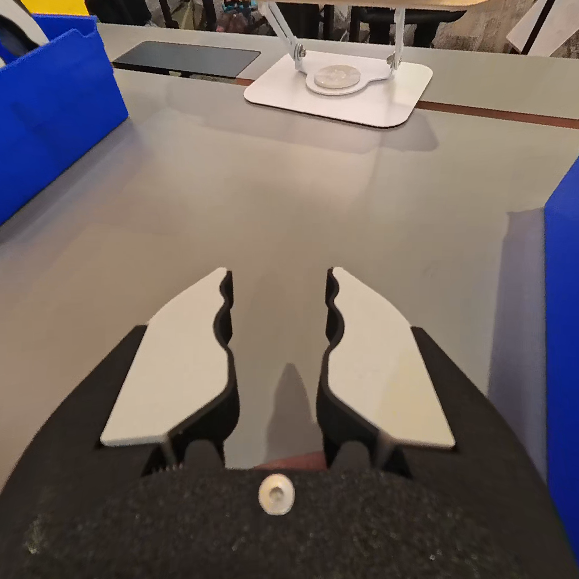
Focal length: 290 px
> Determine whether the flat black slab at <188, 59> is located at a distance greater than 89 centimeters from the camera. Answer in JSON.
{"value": false}
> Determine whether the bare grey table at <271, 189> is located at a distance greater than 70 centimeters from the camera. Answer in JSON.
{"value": false}
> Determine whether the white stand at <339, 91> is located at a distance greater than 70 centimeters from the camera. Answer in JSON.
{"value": false}
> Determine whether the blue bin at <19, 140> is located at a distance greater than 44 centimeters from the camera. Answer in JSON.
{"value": false}
